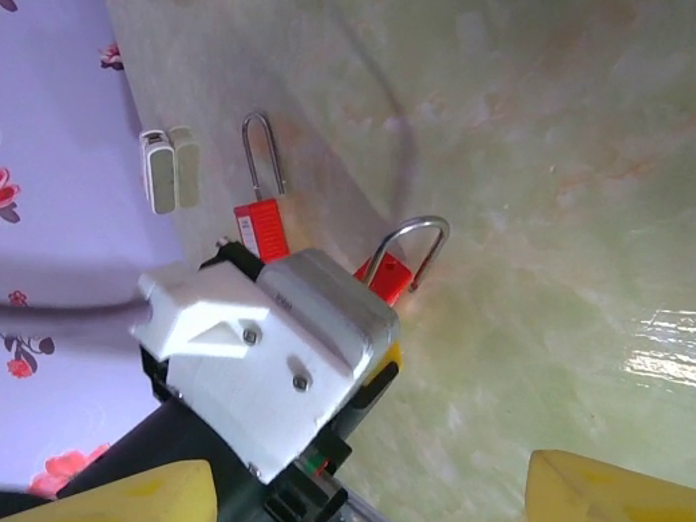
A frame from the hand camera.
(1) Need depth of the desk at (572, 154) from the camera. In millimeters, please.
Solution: Roughly 159 mm.
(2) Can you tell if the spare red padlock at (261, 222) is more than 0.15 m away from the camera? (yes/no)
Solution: Yes.
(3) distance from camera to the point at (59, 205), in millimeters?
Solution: Roughly 726 mm.
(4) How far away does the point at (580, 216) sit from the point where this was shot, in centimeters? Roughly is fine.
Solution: Roughly 16 cm.
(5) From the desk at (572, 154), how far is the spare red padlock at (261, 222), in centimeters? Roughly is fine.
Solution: Roughly 24 cm.
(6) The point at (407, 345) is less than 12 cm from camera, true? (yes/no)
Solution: No.
